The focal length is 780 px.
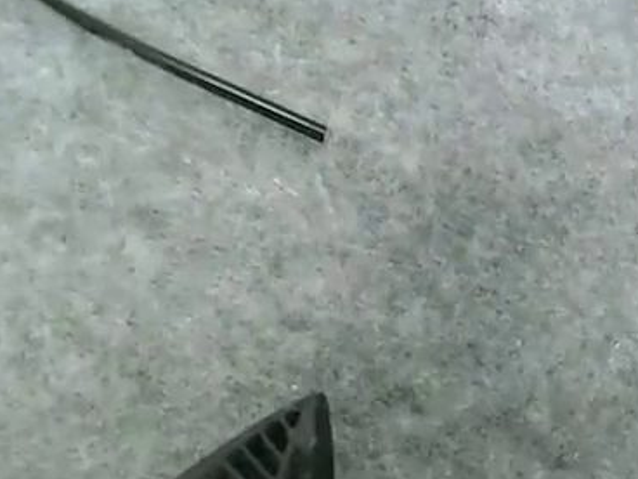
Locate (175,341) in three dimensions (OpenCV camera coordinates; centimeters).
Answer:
(-2.9, 2.1, 16.1)

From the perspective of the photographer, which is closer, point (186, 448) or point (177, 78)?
point (186, 448)

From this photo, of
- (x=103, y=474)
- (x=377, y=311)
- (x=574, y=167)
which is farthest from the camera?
(x=574, y=167)

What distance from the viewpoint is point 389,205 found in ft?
0.60

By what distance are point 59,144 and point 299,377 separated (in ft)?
0.23

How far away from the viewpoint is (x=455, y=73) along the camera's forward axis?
201 millimetres

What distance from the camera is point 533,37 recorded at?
0.21 m

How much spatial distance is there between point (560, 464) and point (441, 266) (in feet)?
0.17

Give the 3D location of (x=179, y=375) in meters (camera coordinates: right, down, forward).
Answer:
(-0.028, 0.027, 0.159)

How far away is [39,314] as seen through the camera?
0.522ft

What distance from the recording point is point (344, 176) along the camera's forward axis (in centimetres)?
18.3

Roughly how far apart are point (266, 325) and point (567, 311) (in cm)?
7.1

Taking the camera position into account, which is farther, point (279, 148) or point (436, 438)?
point (279, 148)

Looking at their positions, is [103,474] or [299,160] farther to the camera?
[299,160]

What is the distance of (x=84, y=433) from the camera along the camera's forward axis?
15.2 cm

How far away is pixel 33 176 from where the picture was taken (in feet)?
0.56

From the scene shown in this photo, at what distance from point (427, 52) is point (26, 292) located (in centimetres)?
11.1

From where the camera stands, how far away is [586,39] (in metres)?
0.21

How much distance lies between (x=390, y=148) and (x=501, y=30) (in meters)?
0.05

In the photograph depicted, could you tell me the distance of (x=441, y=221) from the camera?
0.18 m

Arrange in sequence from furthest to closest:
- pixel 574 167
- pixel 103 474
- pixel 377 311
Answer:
1. pixel 574 167
2. pixel 377 311
3. pixel 103 474

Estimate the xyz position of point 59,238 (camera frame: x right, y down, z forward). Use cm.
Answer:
(-5.2, 0.0, 16.6)
